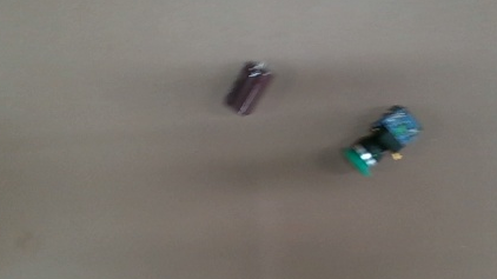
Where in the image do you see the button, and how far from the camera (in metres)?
378,143, 0.48 metres
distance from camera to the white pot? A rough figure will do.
No white pot in this image.
